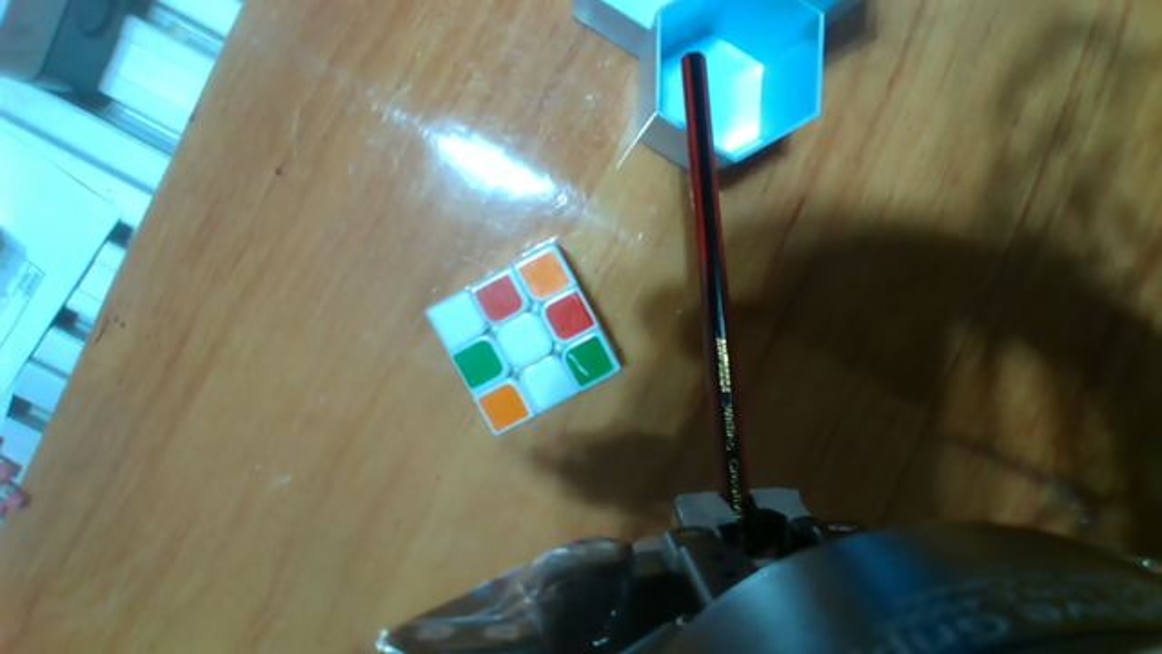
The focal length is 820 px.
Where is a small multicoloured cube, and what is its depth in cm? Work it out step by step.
Pixel: (518, 329)
Opposite edges: (489, 276), (559, 401)
Size in pixels = sqrt((559 - 489)^2 + (401 - 276)^2) = 143 px
Actual size ≈ 5.4 cm
Depth = focal length * actual size / size in pixels = 820 * 5.4 / 143 = 31.0 cm
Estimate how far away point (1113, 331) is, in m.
0.371
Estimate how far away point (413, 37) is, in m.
0.347
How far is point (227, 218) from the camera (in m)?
0.353
